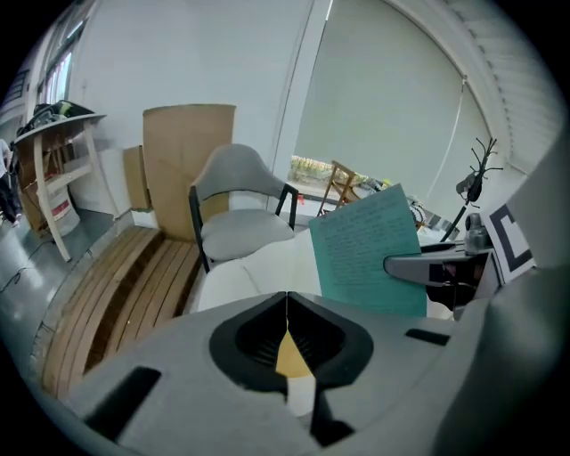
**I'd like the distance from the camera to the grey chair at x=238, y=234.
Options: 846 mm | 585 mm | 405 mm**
585 mm

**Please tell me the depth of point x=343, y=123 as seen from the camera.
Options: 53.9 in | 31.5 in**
31.5 in

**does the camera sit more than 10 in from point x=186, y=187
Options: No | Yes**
Yes

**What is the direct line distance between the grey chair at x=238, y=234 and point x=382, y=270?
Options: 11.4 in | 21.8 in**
21.8 in

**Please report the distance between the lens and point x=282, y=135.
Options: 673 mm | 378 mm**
673 mm

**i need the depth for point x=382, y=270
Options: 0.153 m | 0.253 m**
0.153 m

